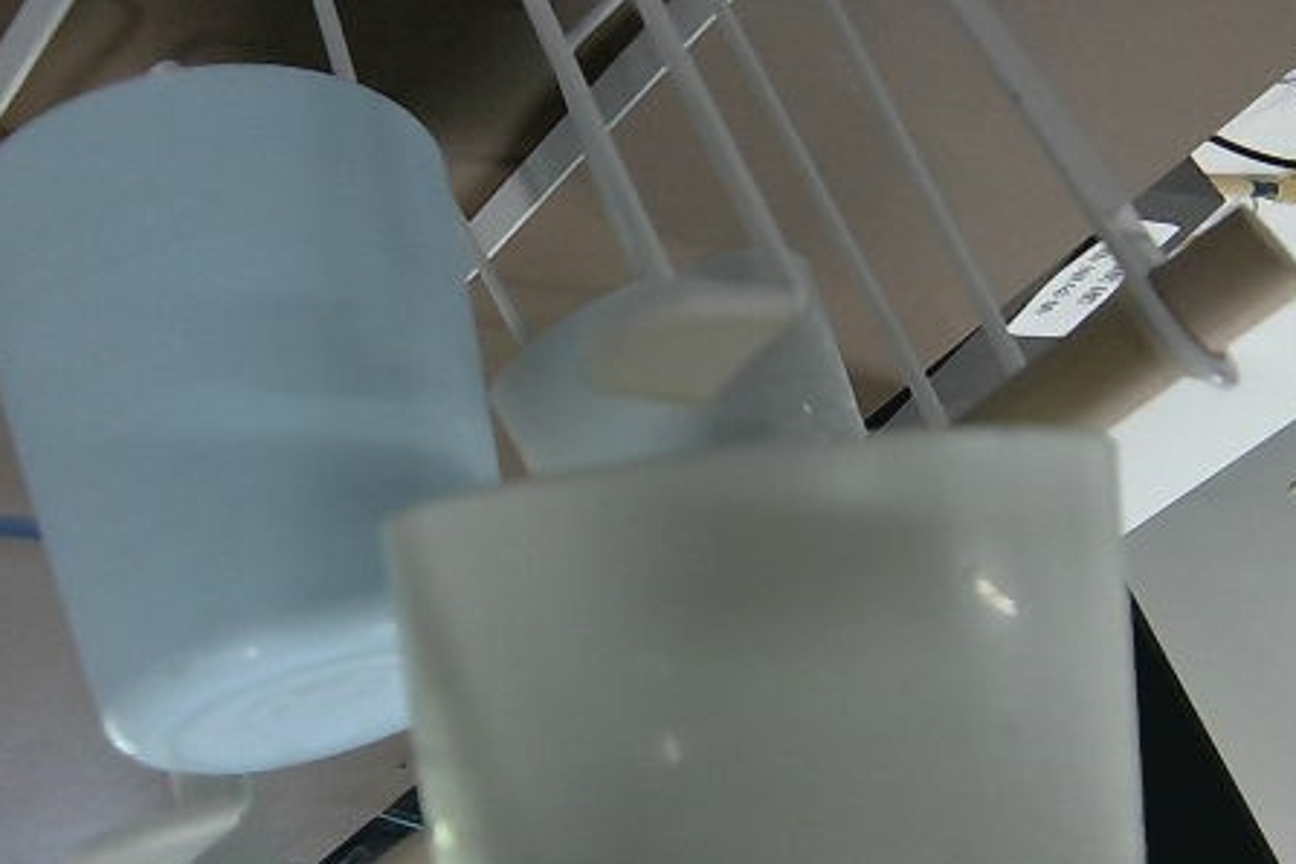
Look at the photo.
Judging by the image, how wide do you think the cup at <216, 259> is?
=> Probably around 6.4 centimeters.
